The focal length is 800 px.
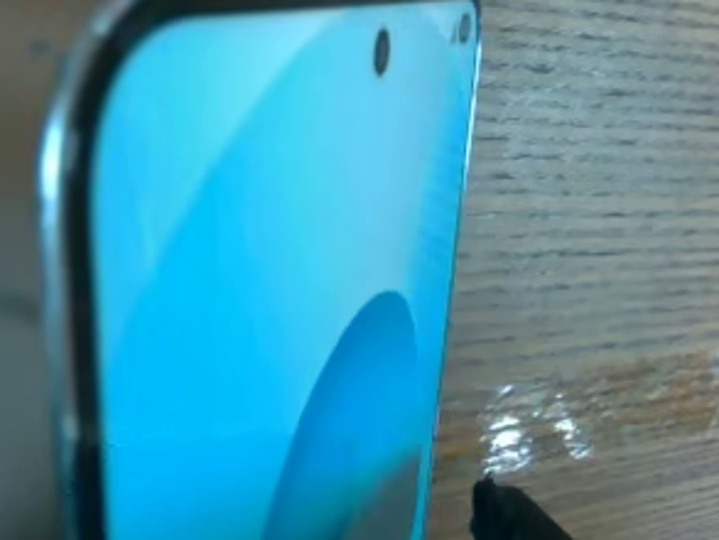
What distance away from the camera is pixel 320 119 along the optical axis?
64 millimetres

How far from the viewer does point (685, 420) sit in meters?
0.144

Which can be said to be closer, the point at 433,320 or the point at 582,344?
the point at 433,320

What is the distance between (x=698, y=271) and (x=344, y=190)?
84 mm

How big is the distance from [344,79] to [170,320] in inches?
1.02

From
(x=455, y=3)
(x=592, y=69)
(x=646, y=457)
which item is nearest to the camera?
(x=455, y=3)

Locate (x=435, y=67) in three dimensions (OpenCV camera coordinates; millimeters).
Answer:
(8, -21, 84)

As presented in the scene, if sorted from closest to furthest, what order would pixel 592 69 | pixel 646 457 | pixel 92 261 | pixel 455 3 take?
1. pixel 92 261
2. pixel 455 3
3. pixel 592 69
4. pixel 646 457

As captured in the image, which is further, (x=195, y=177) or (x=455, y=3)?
(x=455, y=3)

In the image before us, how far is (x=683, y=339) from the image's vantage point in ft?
0.445

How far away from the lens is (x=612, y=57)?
108 mm

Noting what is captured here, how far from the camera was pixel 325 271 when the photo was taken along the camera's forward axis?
2.77 inches

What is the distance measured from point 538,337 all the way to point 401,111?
0.176 ft

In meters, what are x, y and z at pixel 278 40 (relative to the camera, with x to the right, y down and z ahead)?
(-0.006, -0.016, 0.057)

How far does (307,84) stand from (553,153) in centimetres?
5.6

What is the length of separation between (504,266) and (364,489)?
3.9 cm

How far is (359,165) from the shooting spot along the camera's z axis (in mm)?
72

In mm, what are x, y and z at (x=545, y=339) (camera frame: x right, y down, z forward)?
(28, 10, 120)

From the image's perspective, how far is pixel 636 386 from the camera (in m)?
0.134

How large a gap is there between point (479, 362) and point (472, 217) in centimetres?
2.2

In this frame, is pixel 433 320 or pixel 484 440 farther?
pixel 484 440

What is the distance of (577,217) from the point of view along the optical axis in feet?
0.377

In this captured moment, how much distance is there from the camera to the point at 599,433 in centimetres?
13.4
